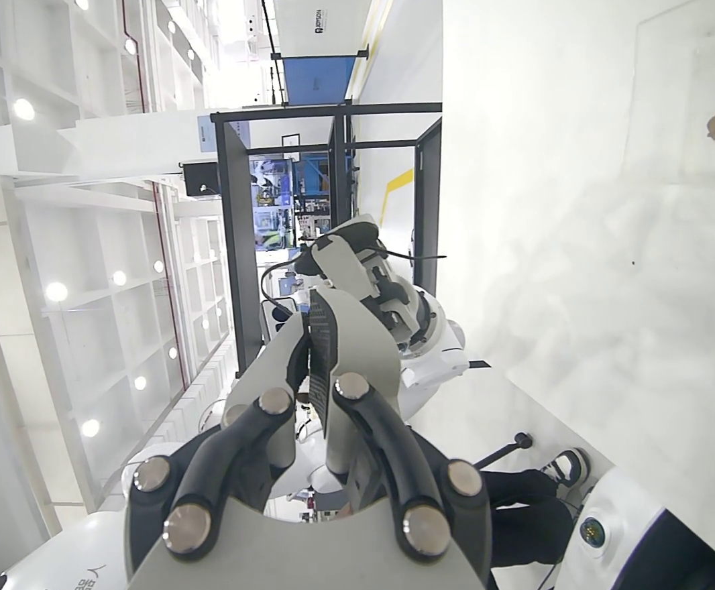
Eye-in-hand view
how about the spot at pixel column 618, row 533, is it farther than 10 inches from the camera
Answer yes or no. Yes
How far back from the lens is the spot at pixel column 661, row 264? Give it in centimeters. 22.8
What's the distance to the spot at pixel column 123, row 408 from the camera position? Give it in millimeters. 3575
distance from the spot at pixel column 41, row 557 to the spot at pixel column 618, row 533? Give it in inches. 28.6
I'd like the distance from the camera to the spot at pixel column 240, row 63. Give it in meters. 4.687
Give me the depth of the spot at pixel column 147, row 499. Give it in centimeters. 5.9
